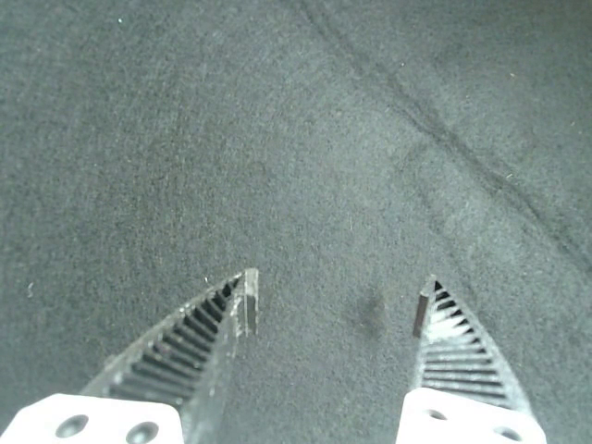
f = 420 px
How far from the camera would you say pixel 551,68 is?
I'd estimate 218 mm.
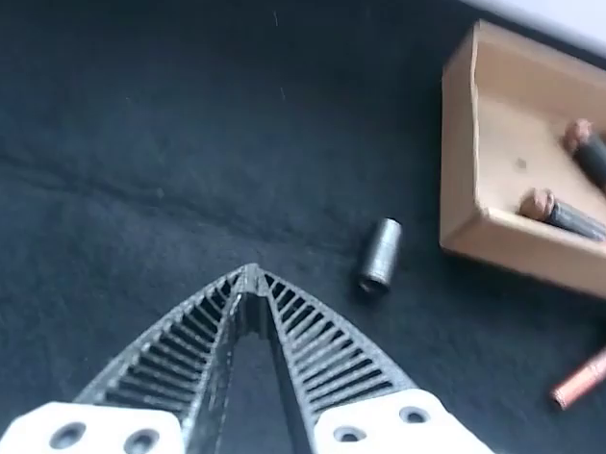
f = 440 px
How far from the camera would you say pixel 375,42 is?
I'd estimate 341 mm.
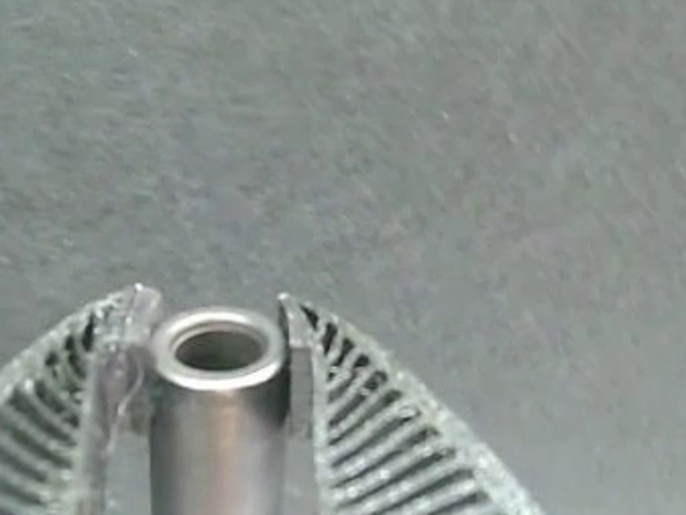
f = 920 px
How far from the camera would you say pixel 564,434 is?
I'd estimate 241 mm.
